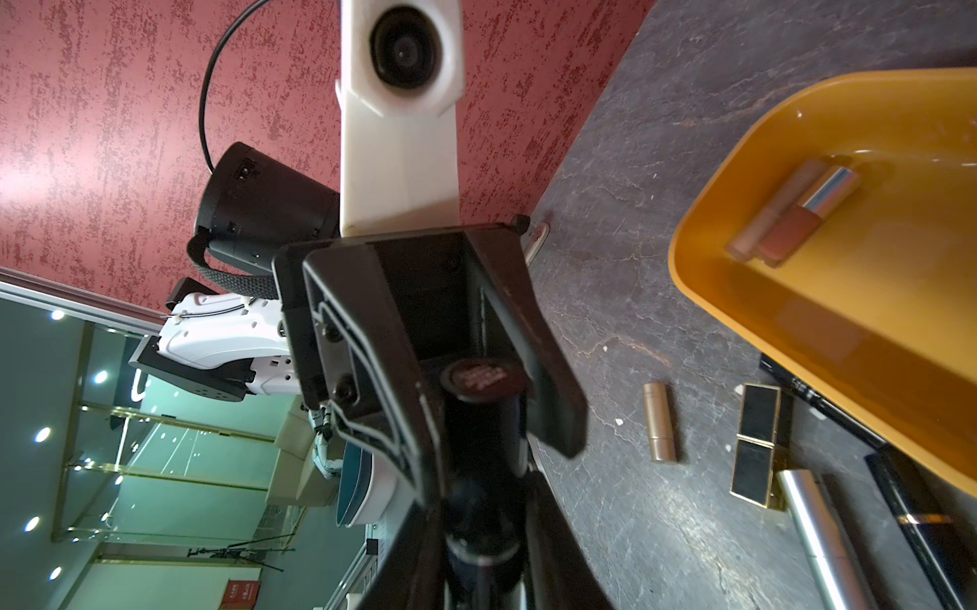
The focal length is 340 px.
the round brown end cap major axis length = 19 millimeters
the box camera range = 259 millimeters
the box at [793, 305]–the round brown end cap at [483, 381] distance = 300 millimeters
viewer distance to the round brown end cap = 75 millimeters
